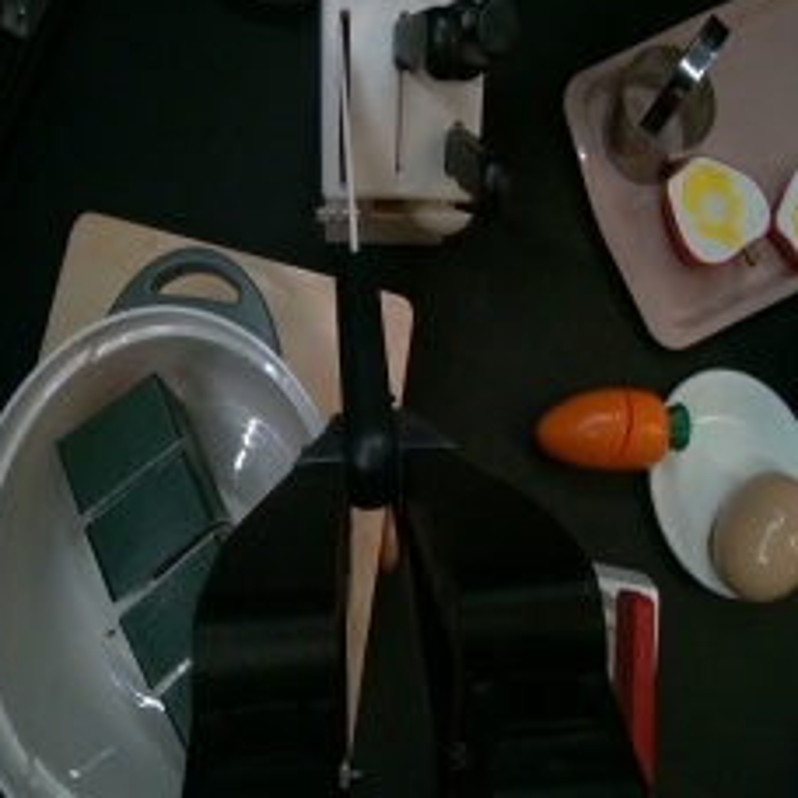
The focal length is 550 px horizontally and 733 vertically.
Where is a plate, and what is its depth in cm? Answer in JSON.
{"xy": [698, 498], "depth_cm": 30.8}
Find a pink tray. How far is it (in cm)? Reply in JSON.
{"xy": [750, 85], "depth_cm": 34.8}
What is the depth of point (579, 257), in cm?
33.5
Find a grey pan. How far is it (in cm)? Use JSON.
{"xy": [117, 516], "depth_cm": 17.0}
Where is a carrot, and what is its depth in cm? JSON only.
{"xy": [603, 428], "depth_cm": 29.2}
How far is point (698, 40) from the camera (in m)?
0.279
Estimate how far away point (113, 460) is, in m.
0.173
